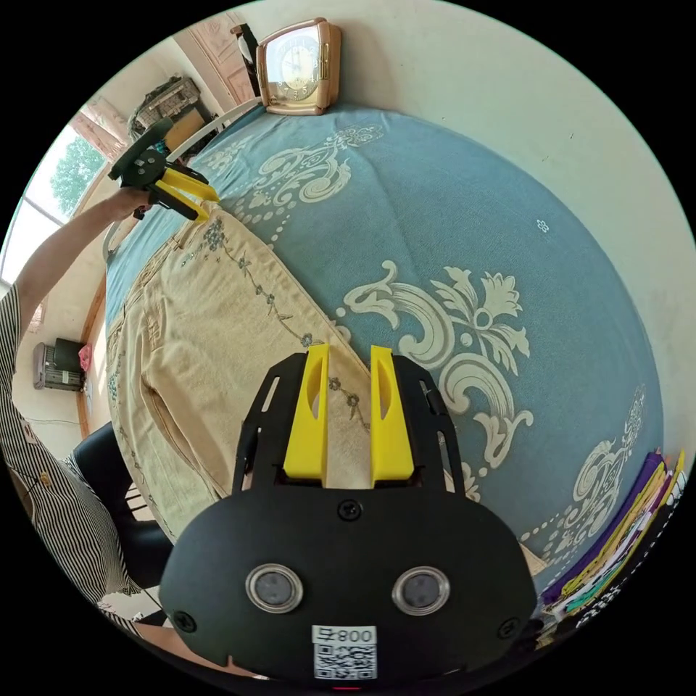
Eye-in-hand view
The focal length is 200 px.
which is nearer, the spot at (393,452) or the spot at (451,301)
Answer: The spot at (393,452)
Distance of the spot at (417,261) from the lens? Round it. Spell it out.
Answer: Nineteen centimetres
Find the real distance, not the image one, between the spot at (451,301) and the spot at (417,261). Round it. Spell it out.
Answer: Five centimetres
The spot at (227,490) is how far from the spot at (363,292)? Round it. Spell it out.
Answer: Twenty-seven centimetres
